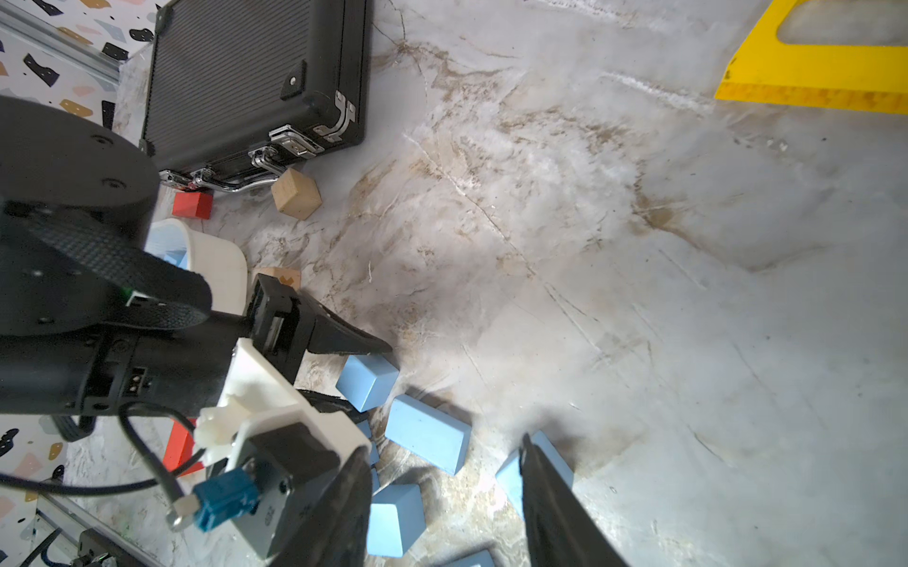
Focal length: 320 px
Can you tell me how I should move the hand, sideways, vertically and forward or back, to get to the yellow set square @ (810, 81)? A rough figure will do.
right 0.18 meters; up 0.10 meters; forward 0.12 meters
